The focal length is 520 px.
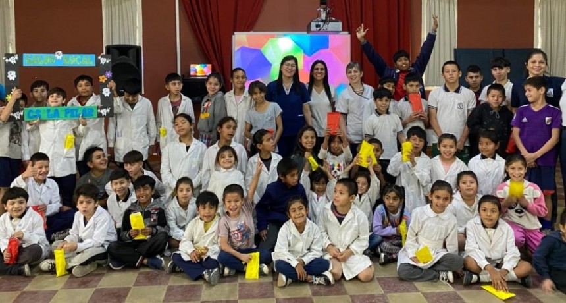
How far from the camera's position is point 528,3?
8586mm

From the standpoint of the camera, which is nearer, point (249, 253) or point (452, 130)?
point (249, 253)

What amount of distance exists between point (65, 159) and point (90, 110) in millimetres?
489

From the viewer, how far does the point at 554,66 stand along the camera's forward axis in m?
8.55

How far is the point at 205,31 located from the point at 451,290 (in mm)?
5901

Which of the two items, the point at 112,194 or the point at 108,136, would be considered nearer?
the point at 112,194

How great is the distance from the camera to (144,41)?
26.4 feet

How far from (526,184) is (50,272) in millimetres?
3563

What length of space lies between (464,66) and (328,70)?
2.37 m

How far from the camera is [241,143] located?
5.06 meters

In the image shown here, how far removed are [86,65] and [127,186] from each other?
53.1 inches

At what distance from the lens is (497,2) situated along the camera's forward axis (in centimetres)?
856

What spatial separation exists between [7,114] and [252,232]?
2.39 m

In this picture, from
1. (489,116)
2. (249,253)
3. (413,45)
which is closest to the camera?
(249,253)

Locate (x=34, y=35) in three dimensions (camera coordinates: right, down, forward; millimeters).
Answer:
(-3763, -1749, 7871)

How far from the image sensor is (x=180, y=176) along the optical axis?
457 centimetres

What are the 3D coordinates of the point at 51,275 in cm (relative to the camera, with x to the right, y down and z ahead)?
(-164, 88, 368)

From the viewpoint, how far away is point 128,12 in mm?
7961

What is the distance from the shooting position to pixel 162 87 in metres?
8.19

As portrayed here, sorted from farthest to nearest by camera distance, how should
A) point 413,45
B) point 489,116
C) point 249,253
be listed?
1. point 413,45
2. point 489,116
3. point 249,253

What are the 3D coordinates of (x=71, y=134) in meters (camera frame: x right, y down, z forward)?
(-1.90, -0.16, 4.66)

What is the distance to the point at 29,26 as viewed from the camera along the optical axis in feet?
25.8
